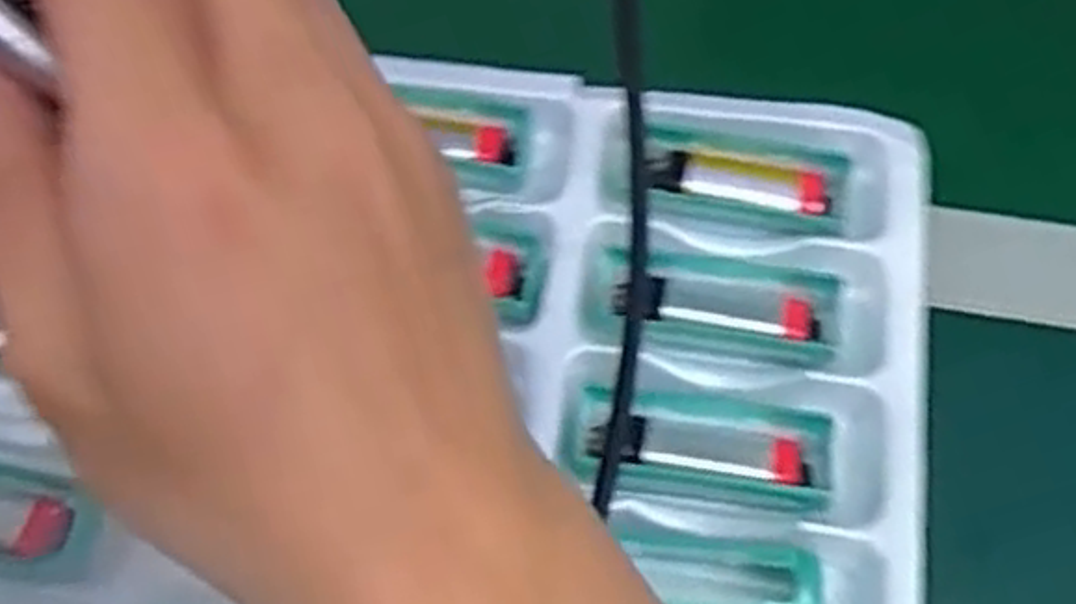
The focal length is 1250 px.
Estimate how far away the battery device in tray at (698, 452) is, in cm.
39.2
